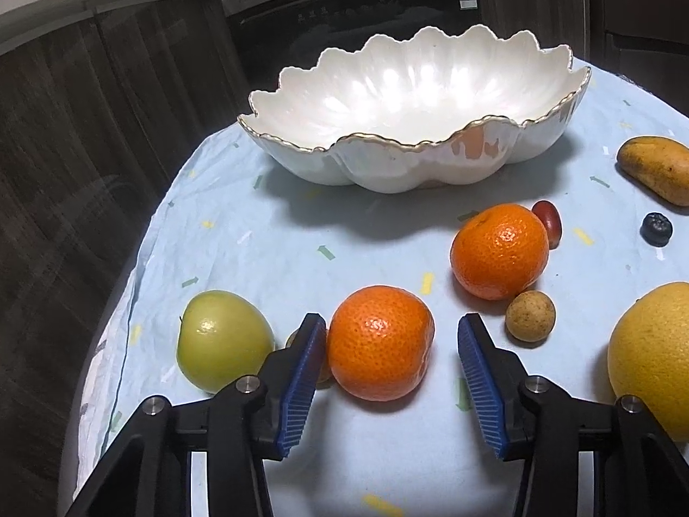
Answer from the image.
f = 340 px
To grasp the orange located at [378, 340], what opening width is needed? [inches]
1.4 in
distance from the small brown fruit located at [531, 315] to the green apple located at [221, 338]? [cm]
12.5 cm
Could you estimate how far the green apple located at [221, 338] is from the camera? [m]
0.117 m
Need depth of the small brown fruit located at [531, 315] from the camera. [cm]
12.4 cm
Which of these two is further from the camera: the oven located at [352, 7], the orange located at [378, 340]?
the oven
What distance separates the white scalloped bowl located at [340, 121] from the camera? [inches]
12.6 in
